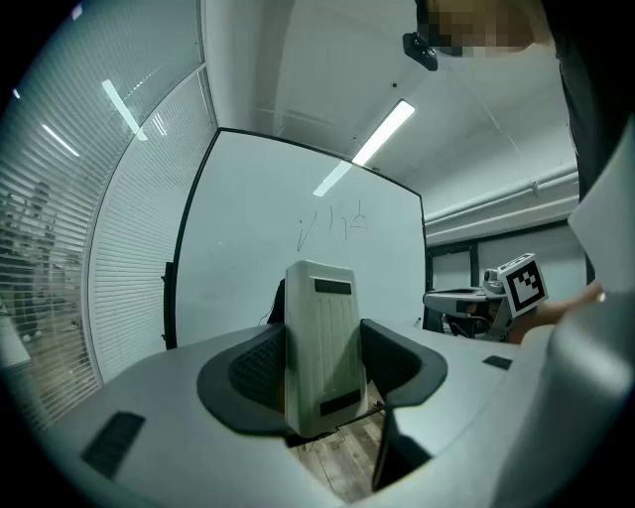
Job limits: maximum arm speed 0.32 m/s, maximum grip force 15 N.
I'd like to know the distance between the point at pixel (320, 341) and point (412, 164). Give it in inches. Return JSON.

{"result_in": 134.9}

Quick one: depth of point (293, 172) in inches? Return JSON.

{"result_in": 22.4}

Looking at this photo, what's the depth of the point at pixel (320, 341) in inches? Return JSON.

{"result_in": 3.2}

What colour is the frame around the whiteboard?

The whiteboard's frame is black.

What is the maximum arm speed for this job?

The maximum arm speed is 0.32 m/s.

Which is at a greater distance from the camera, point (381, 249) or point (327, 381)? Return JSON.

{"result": "point (381, 249)"}

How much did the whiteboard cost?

Can't tell from the photo.

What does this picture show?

A wide fisheye view of a room with a whiteboard, window blinds, a ceiling light, a pale upright object in front of the board, and part of a person at the right.

